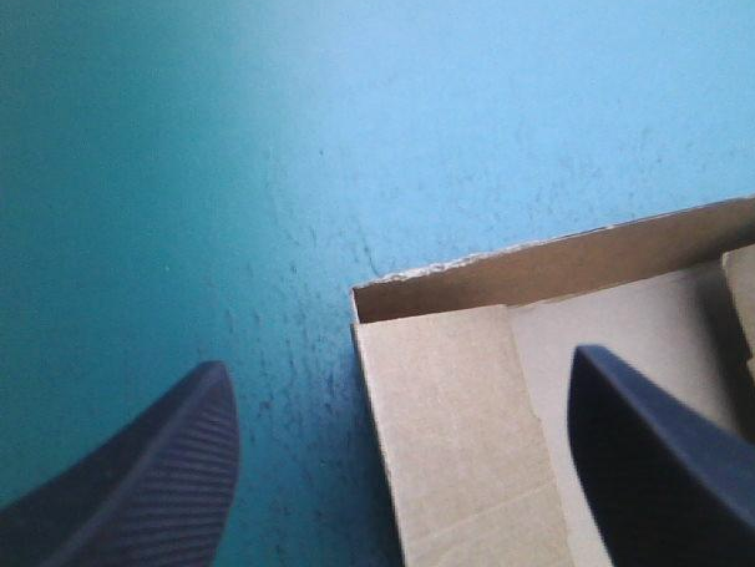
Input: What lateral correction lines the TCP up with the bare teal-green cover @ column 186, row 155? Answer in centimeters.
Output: 13.5 centimetres to the left, approximately.
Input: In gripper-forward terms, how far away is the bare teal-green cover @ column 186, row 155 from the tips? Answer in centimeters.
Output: 29.8 centimetres from the fingertips.
